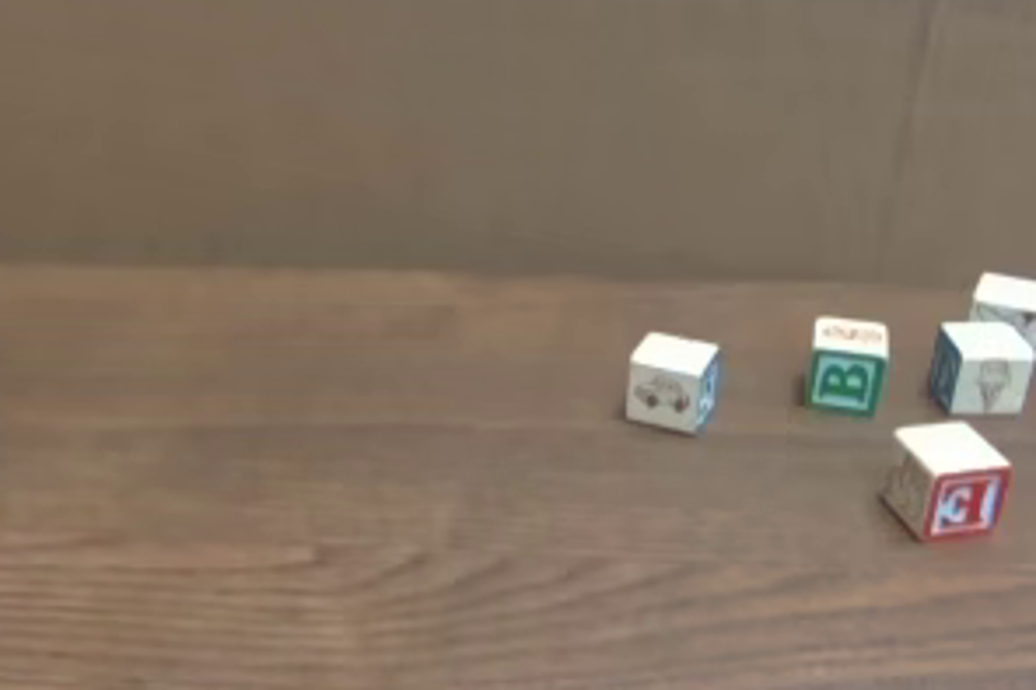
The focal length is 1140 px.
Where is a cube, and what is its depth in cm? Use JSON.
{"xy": [950, 478], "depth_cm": 39.5}
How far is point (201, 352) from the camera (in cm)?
54.4
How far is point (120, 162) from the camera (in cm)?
65.6
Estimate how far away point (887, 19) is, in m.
0.553
